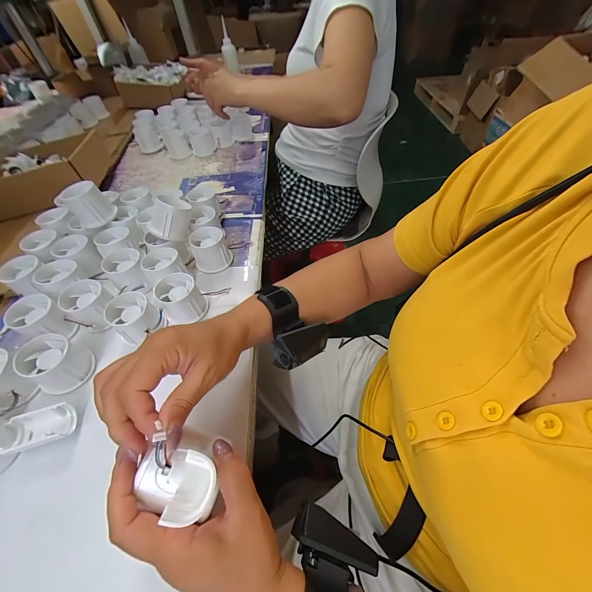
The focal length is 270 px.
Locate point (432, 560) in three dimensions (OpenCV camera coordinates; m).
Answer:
(0.130, 0.253, 0.257)

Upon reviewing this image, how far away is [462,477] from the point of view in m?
0.179

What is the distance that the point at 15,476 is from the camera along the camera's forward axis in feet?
0.874

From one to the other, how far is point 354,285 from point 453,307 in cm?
14.4

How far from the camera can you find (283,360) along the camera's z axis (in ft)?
0.864

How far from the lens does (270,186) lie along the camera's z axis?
0.823 m

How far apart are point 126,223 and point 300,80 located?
0.387 m

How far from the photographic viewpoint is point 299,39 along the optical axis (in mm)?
606

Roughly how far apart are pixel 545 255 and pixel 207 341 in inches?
9.30

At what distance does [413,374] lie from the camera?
22.6 cm

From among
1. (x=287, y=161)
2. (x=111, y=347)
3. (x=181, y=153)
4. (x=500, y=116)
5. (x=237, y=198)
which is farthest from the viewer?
(x=500, y=116)

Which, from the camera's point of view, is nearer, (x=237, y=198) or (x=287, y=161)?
(x=237, y=198)

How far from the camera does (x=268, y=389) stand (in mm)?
499

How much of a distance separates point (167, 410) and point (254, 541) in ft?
0.344

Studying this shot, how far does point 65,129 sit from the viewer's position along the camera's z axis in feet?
2.389

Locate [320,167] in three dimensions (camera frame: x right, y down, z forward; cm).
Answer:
(6.6, -34.2, 71.8)

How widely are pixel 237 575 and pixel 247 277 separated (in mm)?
325

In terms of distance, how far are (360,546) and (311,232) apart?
686mm

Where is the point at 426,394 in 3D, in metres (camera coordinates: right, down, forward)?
(0.102, 0.077, 0.211)

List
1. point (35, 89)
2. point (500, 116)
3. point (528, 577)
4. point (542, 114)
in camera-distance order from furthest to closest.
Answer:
point (500, 116), point (35, 89), point (542, 114), point (528, 577)

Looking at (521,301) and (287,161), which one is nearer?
(521,301)

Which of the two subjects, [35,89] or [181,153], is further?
[35,89]

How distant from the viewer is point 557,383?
149 millimetres
